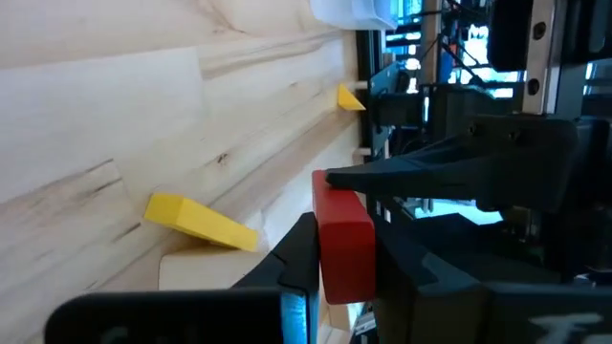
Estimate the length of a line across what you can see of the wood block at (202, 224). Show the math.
Physical span ≈ 1.5 cm
Endpoints: (198, 236), (208, 209)
Apparent span = √((208 − 198)² + (236 − 209)²) = 29 px
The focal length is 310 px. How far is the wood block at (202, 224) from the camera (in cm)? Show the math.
Distance = focal length × physical span / apparent span = 310 × 1.5 / 29 = 16.0 cm
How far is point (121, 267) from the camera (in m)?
0.154
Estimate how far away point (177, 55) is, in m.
0.174
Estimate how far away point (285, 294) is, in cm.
3.8
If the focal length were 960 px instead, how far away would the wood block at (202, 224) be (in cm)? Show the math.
Distance = focal length × physical span / apparent span = 960 × 1.5 / 29 = 49.7 cm
